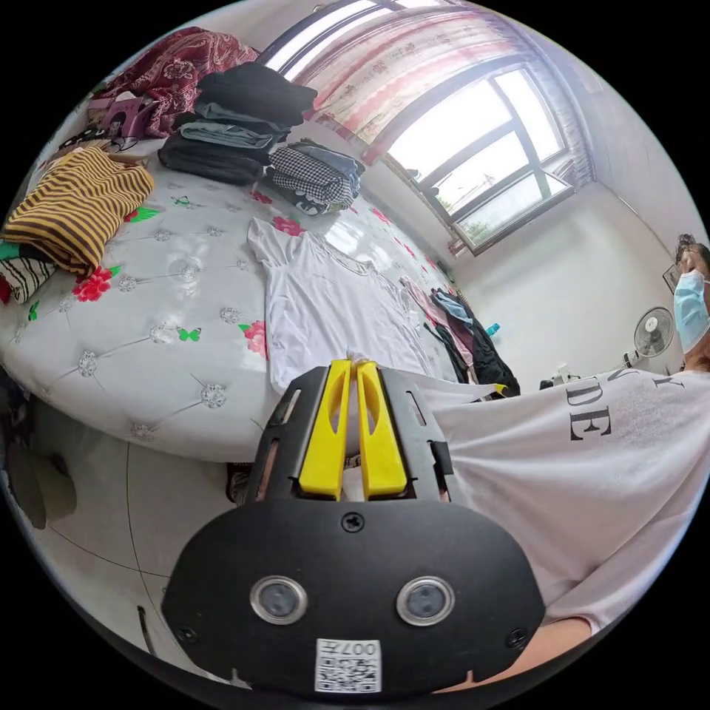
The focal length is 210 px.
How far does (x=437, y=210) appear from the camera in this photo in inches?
71.54

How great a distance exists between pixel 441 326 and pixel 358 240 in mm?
562

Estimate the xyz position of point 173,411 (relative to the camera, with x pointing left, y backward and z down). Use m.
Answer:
(0.220, -0.187, 0.060)

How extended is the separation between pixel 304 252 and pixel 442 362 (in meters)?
0.66

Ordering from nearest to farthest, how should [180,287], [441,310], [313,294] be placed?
[180,287] < [313,294] < [441,310]

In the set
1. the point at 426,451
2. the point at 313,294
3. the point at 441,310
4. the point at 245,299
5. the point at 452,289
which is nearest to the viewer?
the point at 426,451

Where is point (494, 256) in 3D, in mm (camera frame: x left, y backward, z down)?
(-1553, -1881, -1189)

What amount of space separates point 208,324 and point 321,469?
0.997 feet

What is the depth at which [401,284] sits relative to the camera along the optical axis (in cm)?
89.8

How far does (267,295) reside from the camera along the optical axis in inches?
14.29

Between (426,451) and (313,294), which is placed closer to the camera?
(426,451)

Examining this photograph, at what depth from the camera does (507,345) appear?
1707 mm

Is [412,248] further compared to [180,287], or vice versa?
[412,248]

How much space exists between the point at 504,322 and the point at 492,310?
18.4 cm

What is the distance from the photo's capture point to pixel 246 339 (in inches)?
11.80

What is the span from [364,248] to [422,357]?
518 mm

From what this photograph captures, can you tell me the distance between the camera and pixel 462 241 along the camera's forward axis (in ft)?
6.08

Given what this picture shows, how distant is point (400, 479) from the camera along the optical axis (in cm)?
6.3

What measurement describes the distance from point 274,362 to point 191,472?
76.4 cm

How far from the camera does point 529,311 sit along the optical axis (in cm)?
155.5

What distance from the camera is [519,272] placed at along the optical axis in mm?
1647

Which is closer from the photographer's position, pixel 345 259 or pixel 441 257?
pixel 345 259

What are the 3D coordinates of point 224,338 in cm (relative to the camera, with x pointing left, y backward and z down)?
(19.8, -27.4, -3.5)
